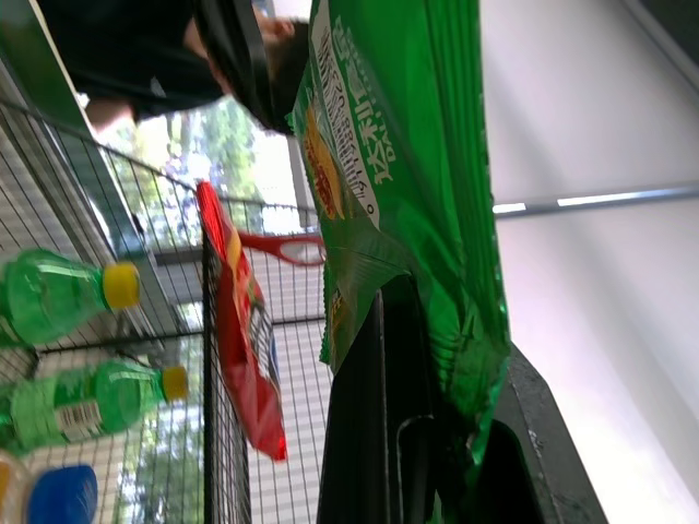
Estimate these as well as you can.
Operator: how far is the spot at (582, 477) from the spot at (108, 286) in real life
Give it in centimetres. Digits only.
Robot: 31.9
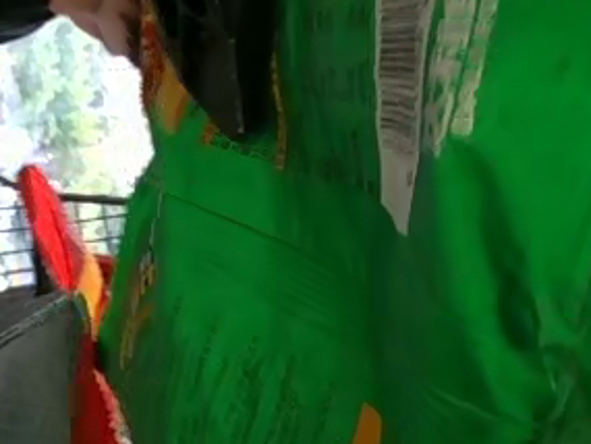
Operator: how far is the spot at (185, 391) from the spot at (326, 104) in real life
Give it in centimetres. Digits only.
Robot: 8.0
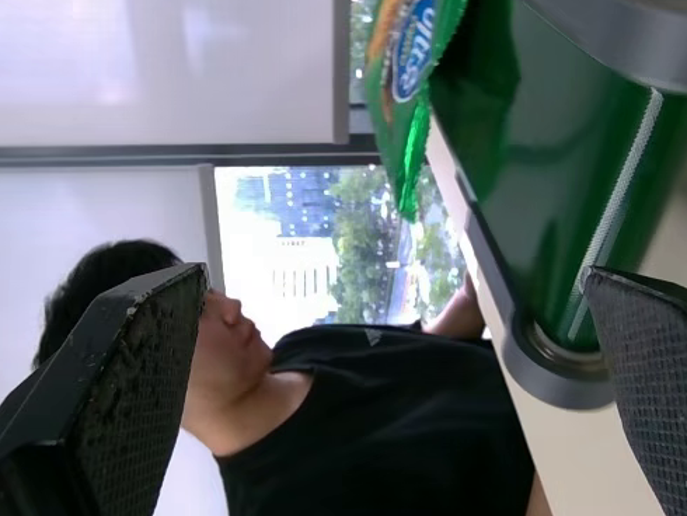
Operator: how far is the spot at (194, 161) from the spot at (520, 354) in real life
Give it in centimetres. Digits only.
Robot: 93.6
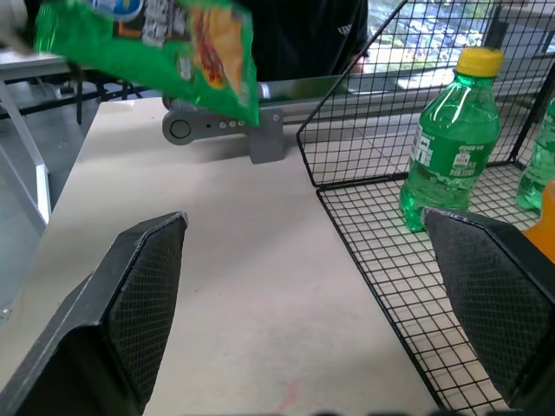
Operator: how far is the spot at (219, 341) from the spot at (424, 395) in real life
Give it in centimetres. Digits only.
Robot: 13.4
